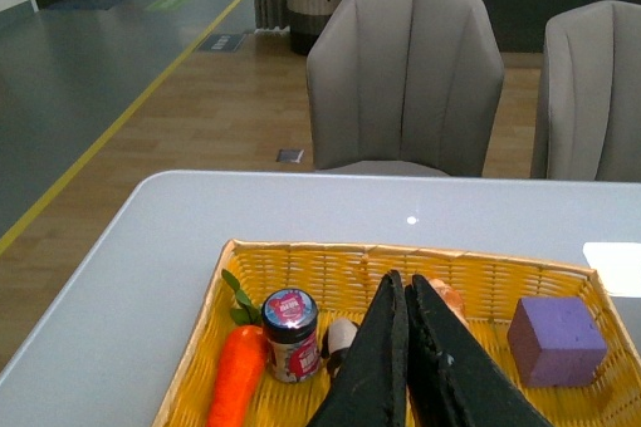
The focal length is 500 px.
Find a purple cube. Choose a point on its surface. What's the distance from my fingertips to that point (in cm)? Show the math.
Where the fingertips would meet: at (398, 290), depth ≈ 10.2 cm
Purple cube: at (558, 344), depth ≈ 42.2 cm
Ahead = object depth - fingertip depth = 42.2 - 10.2 = 32.0 cm
Right of the fingertips ≈ 16.4 cm
Down from the fingertips ≈ 11.4 cm
Distance = √(ahead² + right² + down²) = √(32.0² + 16.4² + 11.4²) = 37.7 cm
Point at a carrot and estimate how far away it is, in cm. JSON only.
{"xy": [243, 361], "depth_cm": 42.6}
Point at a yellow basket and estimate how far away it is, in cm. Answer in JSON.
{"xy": [616, 422], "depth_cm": 41.2}
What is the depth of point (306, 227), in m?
0.676
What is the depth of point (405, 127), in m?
1.161
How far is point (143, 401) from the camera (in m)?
0.447
